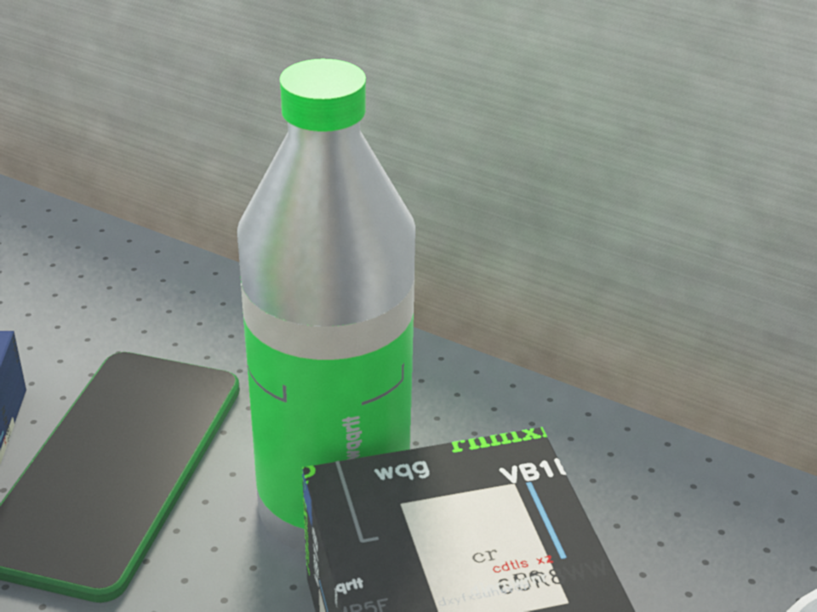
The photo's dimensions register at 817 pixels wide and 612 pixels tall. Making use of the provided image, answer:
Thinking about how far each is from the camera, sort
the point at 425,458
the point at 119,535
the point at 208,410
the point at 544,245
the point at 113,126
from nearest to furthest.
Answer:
the point at 425,458 < the point at 119,535 < the point at 208,410 < the point at 544,245 < the point at 113,126

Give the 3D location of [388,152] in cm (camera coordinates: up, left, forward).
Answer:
(8.6, 1.1, 72.0)

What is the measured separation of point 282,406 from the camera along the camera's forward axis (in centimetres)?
50.9

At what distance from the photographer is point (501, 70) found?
65.3 centimetres

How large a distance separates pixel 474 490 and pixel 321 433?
65 mm

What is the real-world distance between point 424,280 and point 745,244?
200mm

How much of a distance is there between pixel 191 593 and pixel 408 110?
0.291m

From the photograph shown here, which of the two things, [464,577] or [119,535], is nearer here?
[464,577]

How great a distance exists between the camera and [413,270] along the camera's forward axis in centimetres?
49.8

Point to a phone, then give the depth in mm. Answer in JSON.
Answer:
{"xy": [111, 475], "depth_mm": 580}

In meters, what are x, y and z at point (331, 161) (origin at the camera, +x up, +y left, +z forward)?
(0.051, 0.027, 0.459)

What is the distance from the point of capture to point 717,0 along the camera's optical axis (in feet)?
1.887

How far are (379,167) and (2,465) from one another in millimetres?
246

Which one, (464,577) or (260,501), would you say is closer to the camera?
(464,577)

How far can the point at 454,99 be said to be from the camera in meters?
0.678

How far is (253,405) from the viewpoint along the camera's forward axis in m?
0.529

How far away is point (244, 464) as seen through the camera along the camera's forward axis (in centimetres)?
59.9

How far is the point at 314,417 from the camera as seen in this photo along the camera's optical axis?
50.7 cm
